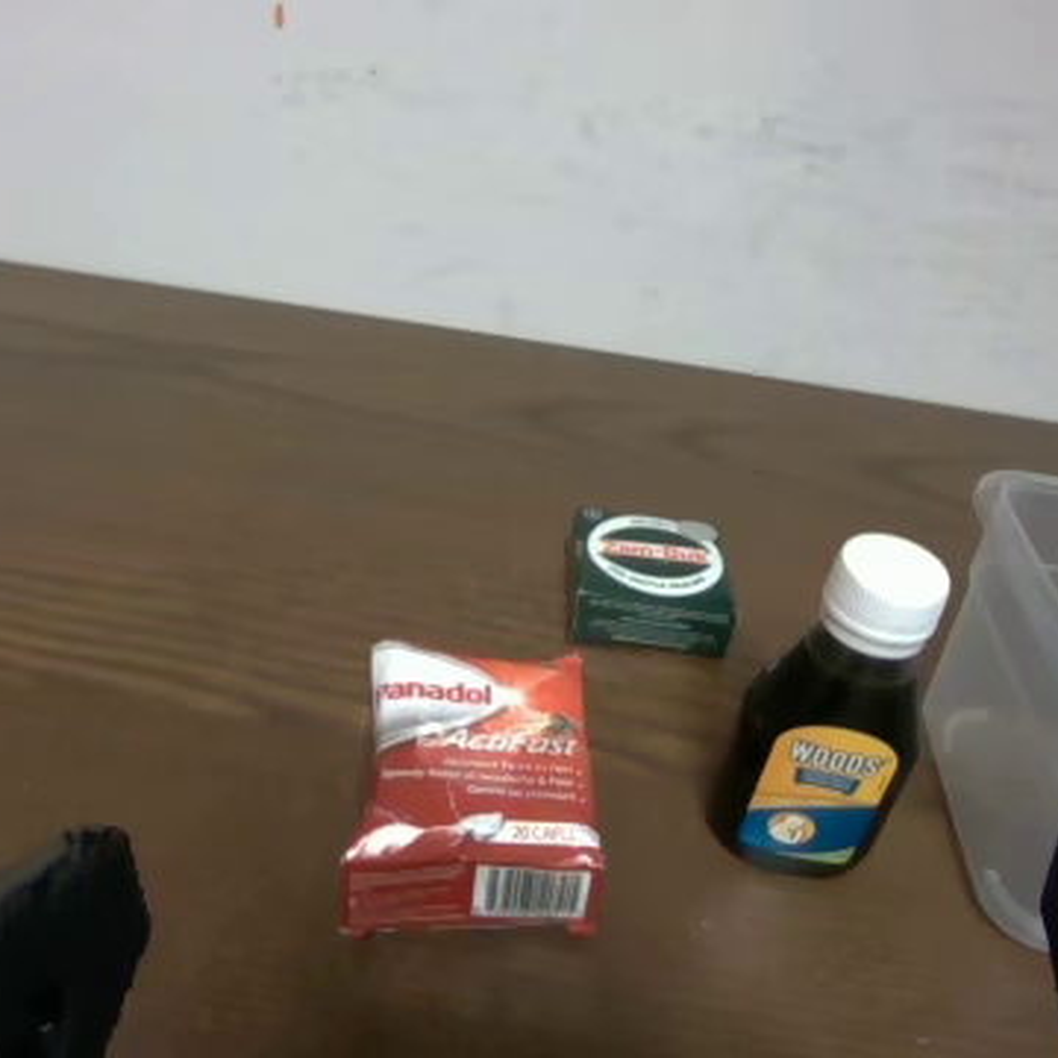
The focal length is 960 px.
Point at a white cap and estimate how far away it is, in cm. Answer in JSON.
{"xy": [889, 586], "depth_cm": 23.9}
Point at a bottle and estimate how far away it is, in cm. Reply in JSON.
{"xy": [821, 759], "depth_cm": 26.7}
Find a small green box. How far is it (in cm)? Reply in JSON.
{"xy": [653, 592], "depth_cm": 36.8}
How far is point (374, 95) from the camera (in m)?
0.533
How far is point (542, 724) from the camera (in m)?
0.285
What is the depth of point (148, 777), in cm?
29.6
